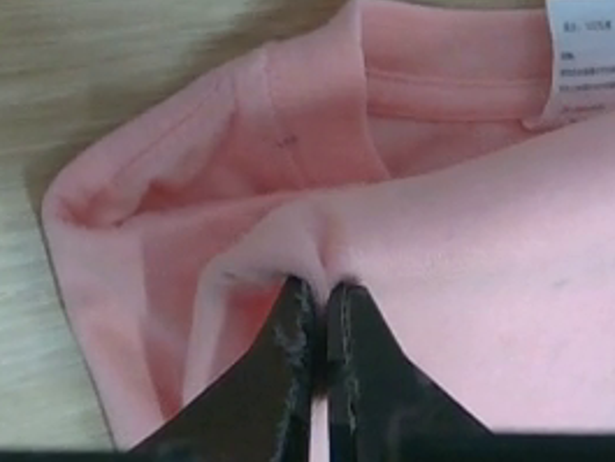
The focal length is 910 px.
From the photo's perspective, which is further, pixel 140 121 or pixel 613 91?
pixel 613 91

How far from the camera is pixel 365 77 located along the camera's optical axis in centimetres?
20.5

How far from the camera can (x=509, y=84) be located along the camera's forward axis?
8.75 inches

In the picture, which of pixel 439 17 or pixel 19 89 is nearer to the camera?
pixel 19 89

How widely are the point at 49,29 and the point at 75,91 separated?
14 mm

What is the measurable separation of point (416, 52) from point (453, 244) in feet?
0.227

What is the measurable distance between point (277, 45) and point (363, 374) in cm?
11.1

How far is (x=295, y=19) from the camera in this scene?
0.659 ft

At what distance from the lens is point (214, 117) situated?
19.1 cm

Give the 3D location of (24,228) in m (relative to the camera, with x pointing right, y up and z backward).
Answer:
(-0.058, 0.001, -0.190)

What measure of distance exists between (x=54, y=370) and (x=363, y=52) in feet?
0.322

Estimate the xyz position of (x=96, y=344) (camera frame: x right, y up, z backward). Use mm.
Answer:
(-44, -24, -196)

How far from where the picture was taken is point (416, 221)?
0.513 ft

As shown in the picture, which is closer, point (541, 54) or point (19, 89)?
point (19, 89)

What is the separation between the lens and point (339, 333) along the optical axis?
0.388ft

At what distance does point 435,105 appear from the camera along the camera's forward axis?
215mm

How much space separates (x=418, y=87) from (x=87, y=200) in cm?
8.0

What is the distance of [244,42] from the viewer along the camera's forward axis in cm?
19.7

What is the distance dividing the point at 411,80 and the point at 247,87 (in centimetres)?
4.3

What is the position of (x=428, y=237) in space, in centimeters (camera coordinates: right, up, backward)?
(2.1, -0.1, -15.6)

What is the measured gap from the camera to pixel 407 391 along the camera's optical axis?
0.314 ft
